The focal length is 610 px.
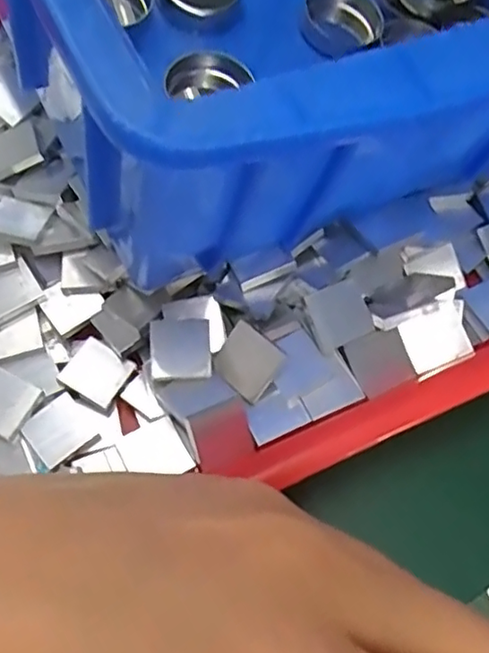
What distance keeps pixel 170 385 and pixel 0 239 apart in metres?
0.09

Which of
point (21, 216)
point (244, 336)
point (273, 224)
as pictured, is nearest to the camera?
point (273, 224)

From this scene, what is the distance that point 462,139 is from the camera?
203mm

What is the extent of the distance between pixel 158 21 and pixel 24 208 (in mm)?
86

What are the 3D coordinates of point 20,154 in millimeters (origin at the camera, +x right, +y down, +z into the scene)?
(-89, -68, 244)

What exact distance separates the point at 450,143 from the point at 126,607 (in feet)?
0.57

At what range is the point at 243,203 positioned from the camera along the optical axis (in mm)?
163

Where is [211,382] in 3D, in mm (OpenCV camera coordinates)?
(-11, 20, 212)

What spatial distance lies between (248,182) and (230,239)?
0.03 m

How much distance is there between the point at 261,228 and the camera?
0.18 m

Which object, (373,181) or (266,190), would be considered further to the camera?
(373,181)

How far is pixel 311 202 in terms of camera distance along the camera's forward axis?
185 millimetres

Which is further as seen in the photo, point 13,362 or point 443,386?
point 13,362

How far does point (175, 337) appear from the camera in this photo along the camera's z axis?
213mm

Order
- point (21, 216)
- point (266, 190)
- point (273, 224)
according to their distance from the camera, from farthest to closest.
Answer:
point (21, 216) → point (273, 224) → point (266, 190)

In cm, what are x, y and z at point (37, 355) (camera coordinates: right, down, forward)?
(-7.6, 1.1, 22.2)

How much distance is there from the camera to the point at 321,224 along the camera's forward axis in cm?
21.7

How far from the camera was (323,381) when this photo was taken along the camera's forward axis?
21.2 cm

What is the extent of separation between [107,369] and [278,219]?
84mm

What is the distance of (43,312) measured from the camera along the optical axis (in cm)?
22.9

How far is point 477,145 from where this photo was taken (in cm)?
21.6

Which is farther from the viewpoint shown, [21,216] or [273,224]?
[21,216]

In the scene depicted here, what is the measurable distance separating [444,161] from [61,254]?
0.471 feet
